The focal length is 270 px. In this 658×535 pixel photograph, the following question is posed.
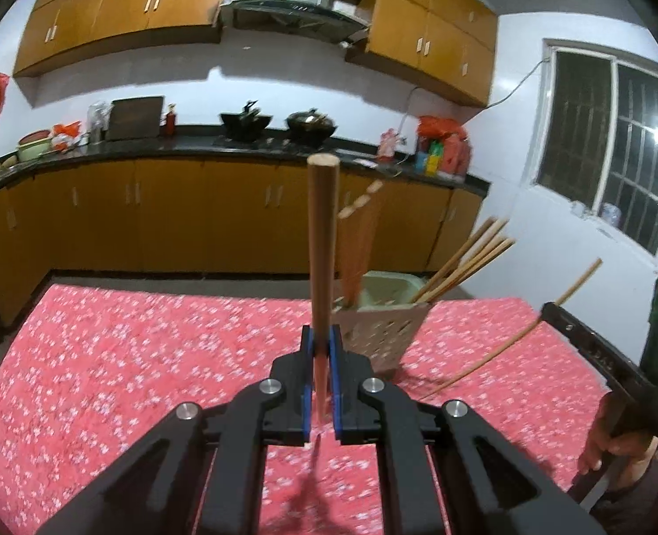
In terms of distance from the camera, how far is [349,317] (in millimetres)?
258

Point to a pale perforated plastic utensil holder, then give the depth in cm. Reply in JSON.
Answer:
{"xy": [383, 332], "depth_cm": 29.2}

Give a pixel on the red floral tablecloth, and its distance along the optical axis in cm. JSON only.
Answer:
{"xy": [145, 355], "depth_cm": 29.2}

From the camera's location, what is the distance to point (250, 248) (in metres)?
1.448

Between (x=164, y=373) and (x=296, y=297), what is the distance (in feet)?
4.035

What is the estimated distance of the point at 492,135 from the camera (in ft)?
5.294

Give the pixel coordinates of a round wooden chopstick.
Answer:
(321, 244)

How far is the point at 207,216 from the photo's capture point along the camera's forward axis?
127.2 centimetres

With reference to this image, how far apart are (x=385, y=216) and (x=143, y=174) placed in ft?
4.518

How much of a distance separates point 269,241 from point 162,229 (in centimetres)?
60.0

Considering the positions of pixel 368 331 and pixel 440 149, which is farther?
pixel 440 149

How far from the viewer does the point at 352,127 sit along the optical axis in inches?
70.16

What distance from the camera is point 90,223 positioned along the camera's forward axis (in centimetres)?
103.0

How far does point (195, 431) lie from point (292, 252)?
150.0cm

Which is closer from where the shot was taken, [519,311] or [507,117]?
[519,311]

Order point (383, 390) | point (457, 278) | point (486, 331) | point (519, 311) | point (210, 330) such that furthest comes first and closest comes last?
point (519, 311) → point (486, 331) → point (210, 330) → point (457, 278) → point (383, 390)

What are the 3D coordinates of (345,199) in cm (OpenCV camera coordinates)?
(9.1, -37.7, 145.9)

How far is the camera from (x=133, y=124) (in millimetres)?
1229

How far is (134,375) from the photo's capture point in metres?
0.258

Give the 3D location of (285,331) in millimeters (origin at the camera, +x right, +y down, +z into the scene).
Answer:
(-66, 99, 403)
